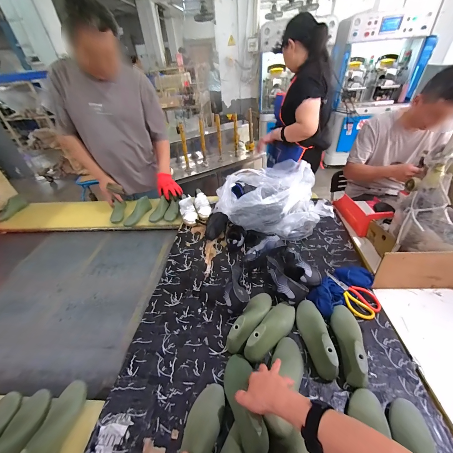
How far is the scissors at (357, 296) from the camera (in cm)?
72.9
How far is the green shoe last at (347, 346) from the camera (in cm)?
58.1
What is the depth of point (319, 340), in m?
0.573
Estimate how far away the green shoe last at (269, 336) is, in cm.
62.8
